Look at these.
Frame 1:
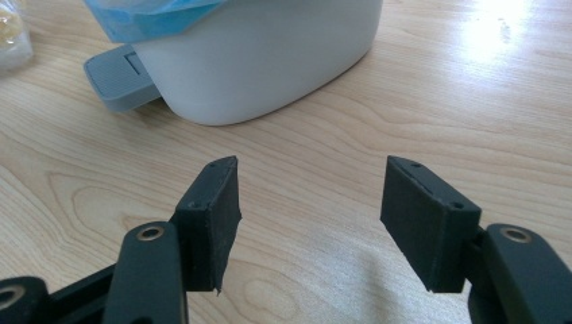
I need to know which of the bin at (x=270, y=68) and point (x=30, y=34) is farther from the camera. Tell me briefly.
It would be point (x=30, y=34).

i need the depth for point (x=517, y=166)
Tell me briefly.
Point (x=517, y=166) sits about 14.8cm away.

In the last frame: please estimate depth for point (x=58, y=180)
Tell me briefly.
Roughly 17.6cm.

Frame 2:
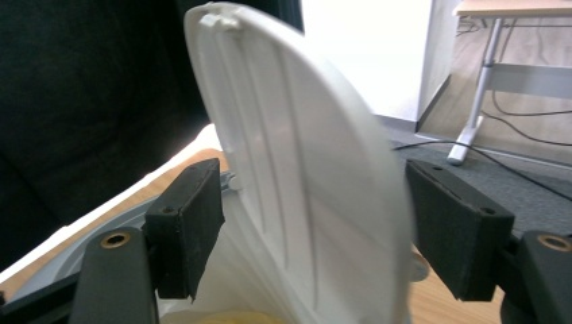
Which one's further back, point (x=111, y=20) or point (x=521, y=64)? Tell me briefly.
Point (x=521, y=64) sits farther back.

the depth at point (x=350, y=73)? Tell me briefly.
The depth is 173.0cm.

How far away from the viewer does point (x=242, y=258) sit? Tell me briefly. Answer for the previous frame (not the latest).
It's 13.4cm away.

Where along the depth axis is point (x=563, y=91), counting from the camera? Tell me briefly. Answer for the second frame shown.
136.5cm, roughly.

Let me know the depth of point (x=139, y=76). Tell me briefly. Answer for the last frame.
Approximately 128.7cm.

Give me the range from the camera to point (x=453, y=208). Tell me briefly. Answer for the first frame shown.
Its depth is about 6.5cm.

